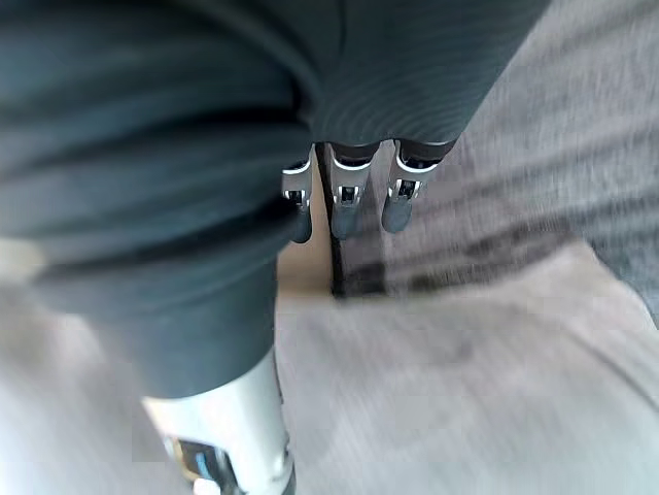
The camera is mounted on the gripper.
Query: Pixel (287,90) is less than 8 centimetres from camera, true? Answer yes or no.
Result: Yes
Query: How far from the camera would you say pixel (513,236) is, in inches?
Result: 10.1 inches
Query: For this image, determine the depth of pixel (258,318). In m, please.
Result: 0.068 metres
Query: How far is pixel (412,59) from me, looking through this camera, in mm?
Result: 65 millimetres
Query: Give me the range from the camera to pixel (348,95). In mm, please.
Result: 73 millimetres
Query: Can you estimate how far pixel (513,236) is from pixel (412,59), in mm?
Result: 239 millimetres
